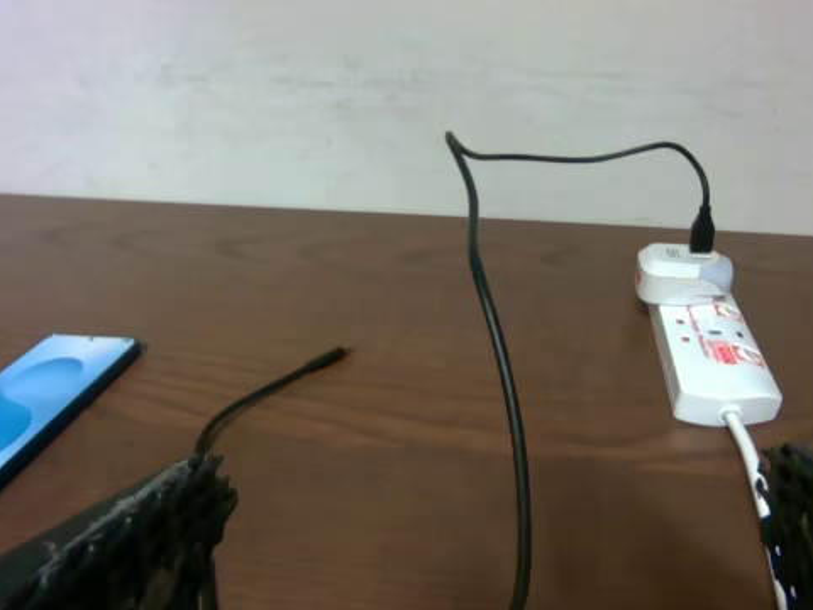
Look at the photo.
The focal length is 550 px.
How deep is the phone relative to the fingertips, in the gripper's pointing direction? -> 202 millimetres
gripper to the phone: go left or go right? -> left
